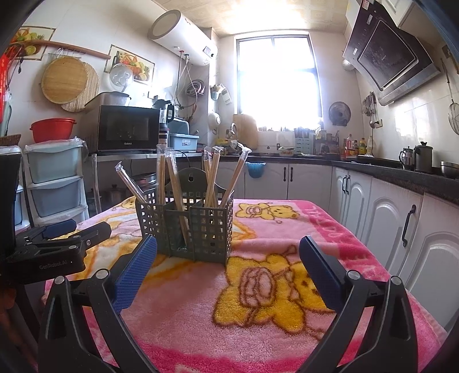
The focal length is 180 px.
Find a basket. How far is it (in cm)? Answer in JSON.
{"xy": [211, 225], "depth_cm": 27.8}
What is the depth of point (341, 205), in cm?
108.2
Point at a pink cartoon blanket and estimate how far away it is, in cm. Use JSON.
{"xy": [257, 314], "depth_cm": 17.5}
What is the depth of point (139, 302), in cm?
17.9
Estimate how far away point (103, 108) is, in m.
0.70
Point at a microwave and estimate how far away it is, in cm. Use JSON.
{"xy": [109, 128], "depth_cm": 75.4}
